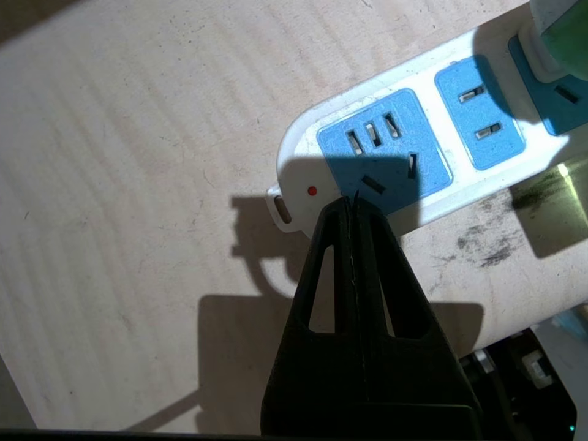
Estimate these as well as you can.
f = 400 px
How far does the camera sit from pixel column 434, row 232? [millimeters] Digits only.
165
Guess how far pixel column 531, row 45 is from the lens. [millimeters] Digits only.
120
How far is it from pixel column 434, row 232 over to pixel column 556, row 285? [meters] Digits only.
0.054
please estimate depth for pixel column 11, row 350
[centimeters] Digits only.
18.5
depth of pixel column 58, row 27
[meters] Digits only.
0.183
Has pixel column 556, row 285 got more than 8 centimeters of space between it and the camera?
yes
